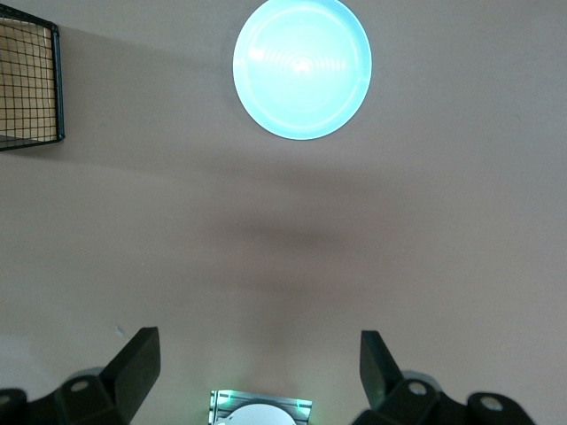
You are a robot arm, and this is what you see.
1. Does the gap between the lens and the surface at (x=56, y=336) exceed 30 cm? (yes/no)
yes
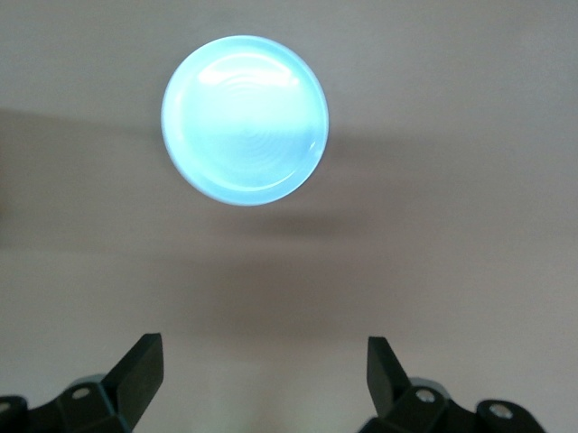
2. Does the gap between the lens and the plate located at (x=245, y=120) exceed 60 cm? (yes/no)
no
